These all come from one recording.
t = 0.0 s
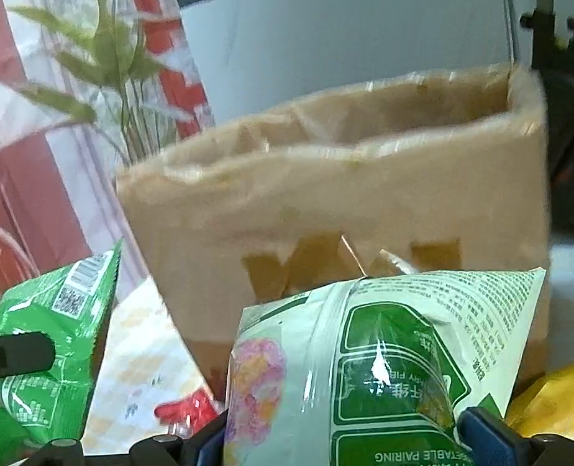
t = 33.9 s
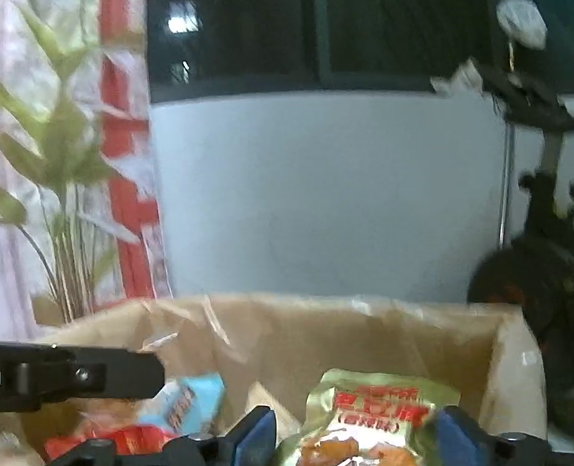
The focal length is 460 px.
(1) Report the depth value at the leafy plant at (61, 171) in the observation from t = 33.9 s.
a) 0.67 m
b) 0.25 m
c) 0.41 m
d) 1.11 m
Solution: a
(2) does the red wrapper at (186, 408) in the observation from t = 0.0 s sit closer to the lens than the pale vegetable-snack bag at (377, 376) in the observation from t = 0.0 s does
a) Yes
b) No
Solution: b
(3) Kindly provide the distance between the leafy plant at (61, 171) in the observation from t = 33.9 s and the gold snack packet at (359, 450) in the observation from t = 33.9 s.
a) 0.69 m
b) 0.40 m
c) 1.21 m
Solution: a
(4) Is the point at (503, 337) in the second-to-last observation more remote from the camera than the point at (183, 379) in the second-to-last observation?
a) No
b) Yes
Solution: a
